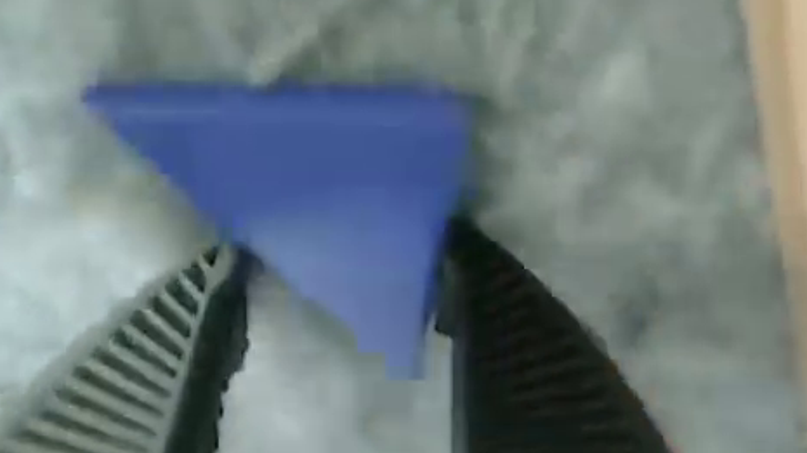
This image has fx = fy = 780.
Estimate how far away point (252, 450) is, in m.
0.130
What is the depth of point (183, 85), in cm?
9.7
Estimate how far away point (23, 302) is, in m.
0.112
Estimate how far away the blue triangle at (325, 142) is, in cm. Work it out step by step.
Real size ≈ 2.8 cm
Opposite edges: (242, 244), (372, 87)
Size in pixels = √((372 − 242)² + (244 − 87)²) = 204 px
Depth = focal length × real size / size in pixels = 780 × 2.8 / 204 = 10.7 cm
